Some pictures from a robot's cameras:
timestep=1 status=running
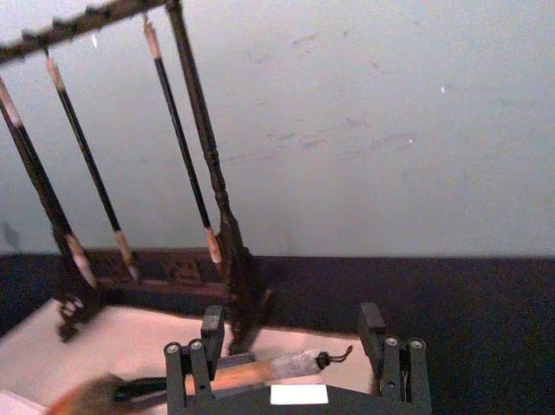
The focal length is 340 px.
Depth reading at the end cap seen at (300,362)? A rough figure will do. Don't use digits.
twenty-one centimetres

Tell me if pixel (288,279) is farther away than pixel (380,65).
yes

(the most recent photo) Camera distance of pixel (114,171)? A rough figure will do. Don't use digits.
fifty-nine centimetres

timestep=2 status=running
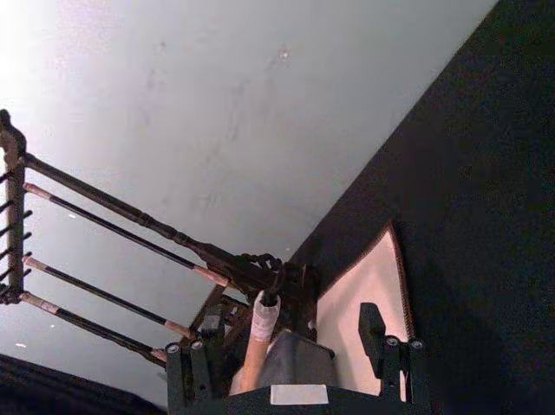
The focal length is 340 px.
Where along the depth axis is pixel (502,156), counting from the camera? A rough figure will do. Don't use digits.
twenty-two centimetres

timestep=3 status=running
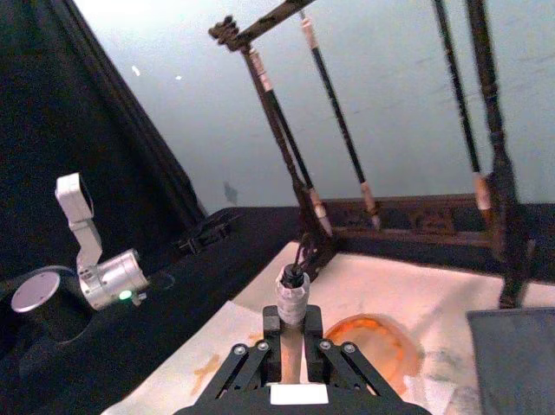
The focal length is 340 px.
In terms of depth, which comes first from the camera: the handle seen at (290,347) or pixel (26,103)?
the handle seen at (290,347)

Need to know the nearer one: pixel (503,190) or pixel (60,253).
pixel (503,190)

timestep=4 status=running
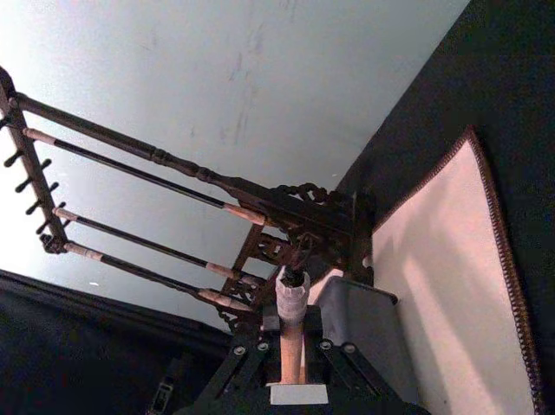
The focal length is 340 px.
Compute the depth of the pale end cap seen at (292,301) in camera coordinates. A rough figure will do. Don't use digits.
fourteen centimetres

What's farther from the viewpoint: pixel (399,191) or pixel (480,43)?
pixel (399,191)

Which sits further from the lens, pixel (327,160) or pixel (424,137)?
pixel (327,160)

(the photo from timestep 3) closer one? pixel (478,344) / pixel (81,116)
pixel (478,344)

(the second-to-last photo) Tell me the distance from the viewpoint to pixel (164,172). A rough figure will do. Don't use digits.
one hundred five centimetres

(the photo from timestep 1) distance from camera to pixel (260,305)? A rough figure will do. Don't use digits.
thirty-nine centimetres

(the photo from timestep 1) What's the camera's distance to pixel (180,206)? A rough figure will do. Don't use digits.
fifty-seven centimetres

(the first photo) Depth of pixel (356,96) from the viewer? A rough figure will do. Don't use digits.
forty centimetres

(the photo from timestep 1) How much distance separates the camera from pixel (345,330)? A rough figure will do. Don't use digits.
thirty-five centimetres

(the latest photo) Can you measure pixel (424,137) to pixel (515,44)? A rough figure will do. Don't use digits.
nine centimetres

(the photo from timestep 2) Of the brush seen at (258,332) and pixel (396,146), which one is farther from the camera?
pixel (396,146)

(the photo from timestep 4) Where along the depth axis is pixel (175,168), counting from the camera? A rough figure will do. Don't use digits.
twenty-nine centimetres

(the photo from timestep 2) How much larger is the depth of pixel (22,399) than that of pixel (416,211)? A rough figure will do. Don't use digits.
sixty-five centimetres

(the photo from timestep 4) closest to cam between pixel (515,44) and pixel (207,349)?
pixel (515,44)

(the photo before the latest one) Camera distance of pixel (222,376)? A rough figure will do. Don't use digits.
twelve centimetres

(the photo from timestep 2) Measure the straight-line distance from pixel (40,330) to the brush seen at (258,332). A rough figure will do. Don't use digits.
ninety-one centimetres

